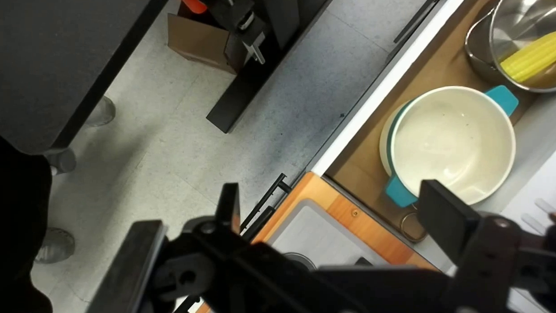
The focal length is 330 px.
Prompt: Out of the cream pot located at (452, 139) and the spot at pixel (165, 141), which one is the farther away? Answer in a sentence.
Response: That would be the spot at pixel (165, 141).

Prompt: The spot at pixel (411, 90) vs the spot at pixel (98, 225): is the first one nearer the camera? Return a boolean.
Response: True

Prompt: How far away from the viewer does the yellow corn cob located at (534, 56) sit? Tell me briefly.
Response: Roughly 35.8 cm.

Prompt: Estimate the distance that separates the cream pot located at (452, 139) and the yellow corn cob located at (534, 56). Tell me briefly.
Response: approx 11.9 cm

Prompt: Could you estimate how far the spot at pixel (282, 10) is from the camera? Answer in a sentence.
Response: I'd estimate 63.6 cm.

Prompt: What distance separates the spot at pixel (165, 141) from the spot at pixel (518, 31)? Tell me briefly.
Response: 83.7 cm or so.

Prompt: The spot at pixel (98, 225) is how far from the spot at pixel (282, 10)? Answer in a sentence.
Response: They're about 81.9 cm apart.

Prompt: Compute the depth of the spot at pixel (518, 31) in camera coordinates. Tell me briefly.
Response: Estimated at 37.4 cm.

